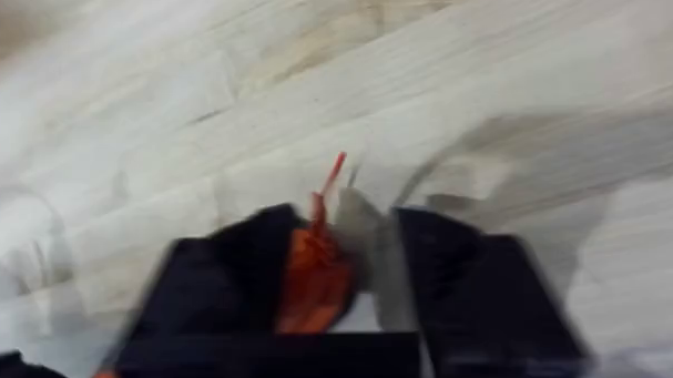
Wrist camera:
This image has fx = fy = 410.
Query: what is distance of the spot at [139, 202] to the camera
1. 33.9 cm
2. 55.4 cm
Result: 1.
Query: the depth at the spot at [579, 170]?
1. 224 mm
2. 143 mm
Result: 1.
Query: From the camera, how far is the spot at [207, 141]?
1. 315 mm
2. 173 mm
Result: 1.
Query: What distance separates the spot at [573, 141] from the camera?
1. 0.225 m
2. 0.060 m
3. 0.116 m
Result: 1.
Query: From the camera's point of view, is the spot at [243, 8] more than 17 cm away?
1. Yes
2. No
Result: 1.
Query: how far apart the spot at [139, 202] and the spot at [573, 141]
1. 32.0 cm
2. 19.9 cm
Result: 1.
